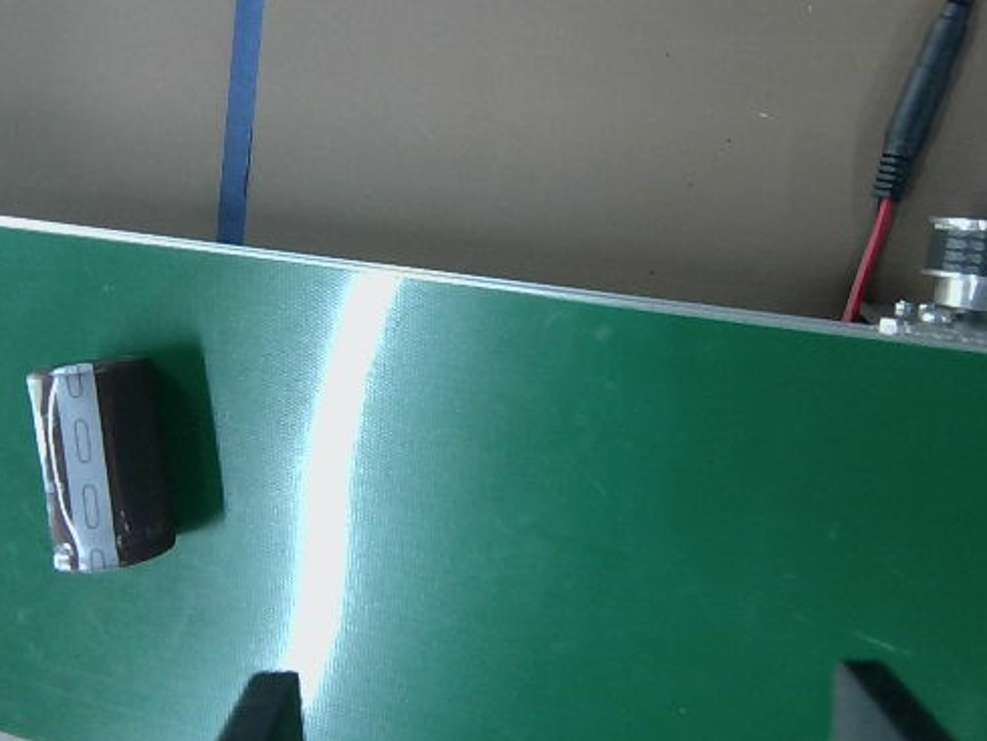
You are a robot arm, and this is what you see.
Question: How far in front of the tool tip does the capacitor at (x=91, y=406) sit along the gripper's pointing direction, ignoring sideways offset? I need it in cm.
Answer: Roughly 8.3 centimetres

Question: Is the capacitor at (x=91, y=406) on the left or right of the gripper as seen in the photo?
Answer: Left

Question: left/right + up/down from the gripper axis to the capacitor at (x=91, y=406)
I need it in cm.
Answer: Left by 11.5 centimetres and up by 3.6 centimetres

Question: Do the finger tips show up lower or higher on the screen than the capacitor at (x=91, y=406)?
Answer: Lower

